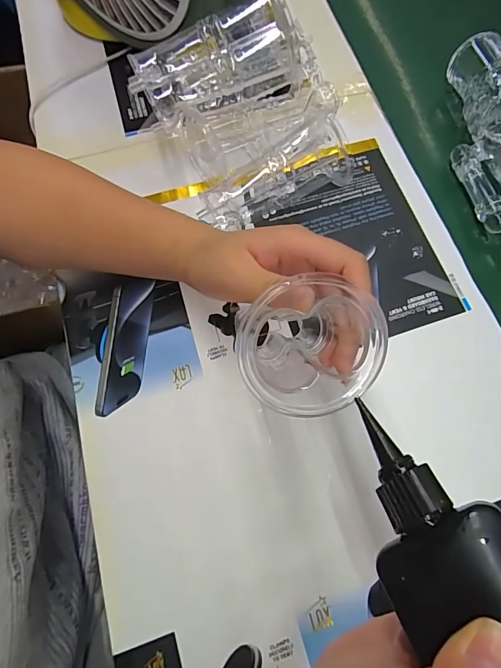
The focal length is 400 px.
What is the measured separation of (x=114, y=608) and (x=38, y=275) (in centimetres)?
61.9

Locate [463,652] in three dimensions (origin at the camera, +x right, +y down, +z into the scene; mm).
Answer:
(72, 106, 128)

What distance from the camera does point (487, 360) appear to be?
0.956 ft

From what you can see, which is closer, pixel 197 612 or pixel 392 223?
pixel 197 612

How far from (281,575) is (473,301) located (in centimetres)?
25.4

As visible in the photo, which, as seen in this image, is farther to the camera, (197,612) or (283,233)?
(197,612)

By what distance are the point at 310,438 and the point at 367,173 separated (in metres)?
0.25

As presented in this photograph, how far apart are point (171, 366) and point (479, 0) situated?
771mm

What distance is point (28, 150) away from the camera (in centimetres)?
32.5

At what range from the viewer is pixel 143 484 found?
308 millimetres

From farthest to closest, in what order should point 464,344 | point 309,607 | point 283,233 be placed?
point 464,344 → point 309,607 → point 283,233

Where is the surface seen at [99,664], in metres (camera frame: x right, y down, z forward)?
(-0.122, 0.278, 0.367)

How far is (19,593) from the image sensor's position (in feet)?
0.86

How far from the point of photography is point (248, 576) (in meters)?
0.28

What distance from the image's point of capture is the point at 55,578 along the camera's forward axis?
34.3 cm

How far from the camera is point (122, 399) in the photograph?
322 mm

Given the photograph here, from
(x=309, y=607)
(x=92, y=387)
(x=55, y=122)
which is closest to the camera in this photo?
(x=309, y=607)

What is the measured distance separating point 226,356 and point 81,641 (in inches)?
10.43

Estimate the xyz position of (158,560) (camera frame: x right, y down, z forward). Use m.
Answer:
(-0.059, 0.156, 0.292)

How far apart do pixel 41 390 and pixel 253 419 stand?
23.2 centimetres

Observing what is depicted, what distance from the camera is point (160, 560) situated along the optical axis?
29.2cm

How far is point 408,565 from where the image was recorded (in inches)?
5.98

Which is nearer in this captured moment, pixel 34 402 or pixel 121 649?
pixel 121 649
